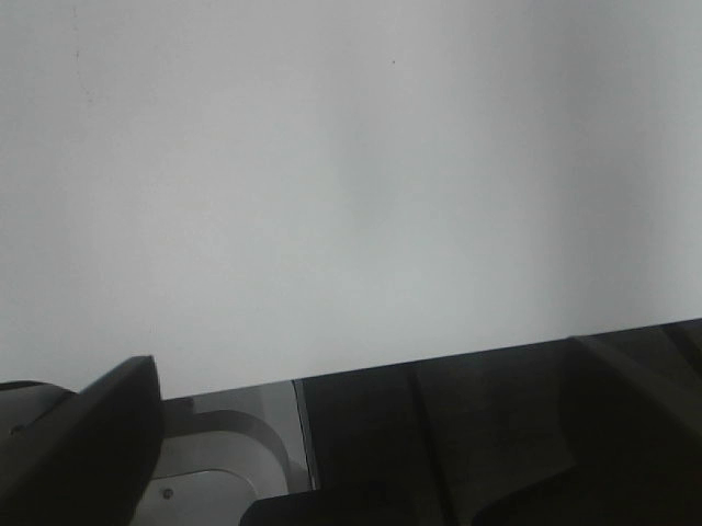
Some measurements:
The point at 256,45 appears at a camera distance of 27.7 cm.
The point at 319,282 lies at a distance from the point at 218,22 of about 14.2 cm.
The image puts the point at 319,282 at a depth of 30.1 cm.
Measured from the camera, the farther of the point at 595,384 and the point at 218,22 is the point at 218,22.
From the viewpoint of this photo, the point at 382,276 is 30.2 cm away.
The vector from the point at 280,244 to the point at 382,276 has a length of 5.8 cm.
